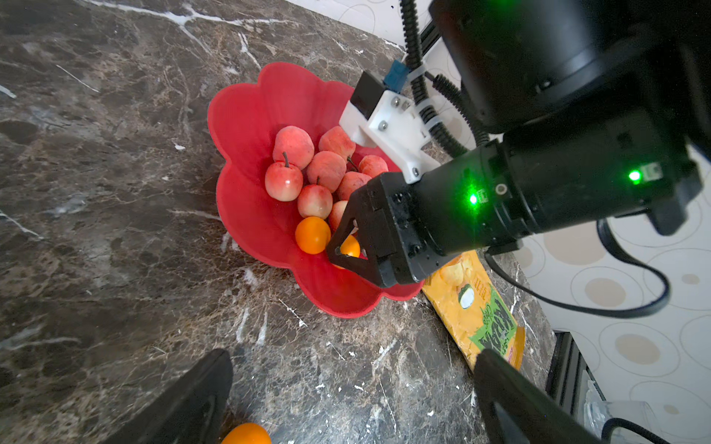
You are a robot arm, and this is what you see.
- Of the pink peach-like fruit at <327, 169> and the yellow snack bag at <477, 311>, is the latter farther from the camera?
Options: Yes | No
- Yes
